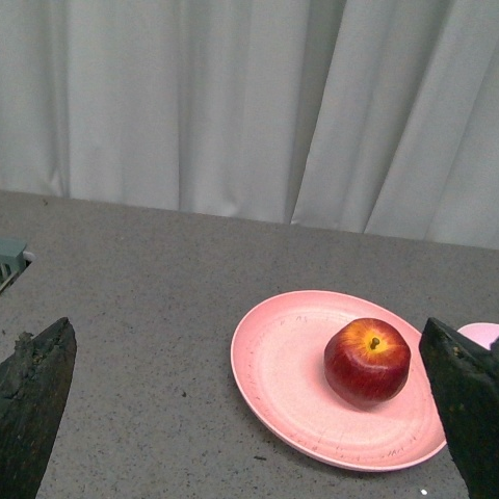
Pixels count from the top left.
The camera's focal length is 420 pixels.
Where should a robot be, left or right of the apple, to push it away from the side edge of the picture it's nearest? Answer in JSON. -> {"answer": "right"}
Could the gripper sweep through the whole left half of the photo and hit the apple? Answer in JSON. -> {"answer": "no"}
